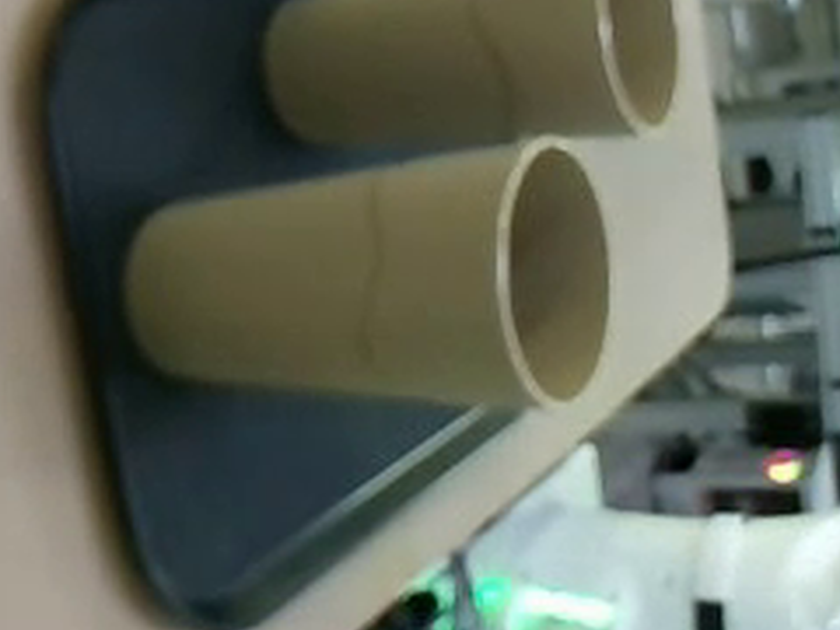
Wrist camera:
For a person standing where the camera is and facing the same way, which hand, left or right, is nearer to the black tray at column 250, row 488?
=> left
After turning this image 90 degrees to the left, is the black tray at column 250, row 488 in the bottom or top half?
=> bottom
